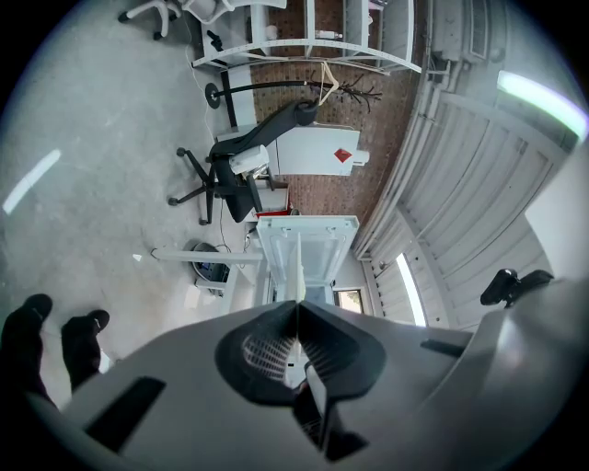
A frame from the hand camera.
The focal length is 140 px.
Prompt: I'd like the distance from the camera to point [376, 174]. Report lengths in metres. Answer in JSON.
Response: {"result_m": 1.928}

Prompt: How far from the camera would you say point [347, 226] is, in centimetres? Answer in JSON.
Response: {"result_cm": 29.1}

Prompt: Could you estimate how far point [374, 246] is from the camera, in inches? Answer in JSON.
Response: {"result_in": 121.1}

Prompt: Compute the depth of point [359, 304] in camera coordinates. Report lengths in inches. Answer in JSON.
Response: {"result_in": 112.1}

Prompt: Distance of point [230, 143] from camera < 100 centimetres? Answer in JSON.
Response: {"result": true}

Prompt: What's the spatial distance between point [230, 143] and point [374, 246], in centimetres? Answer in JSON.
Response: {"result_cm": 339.8}

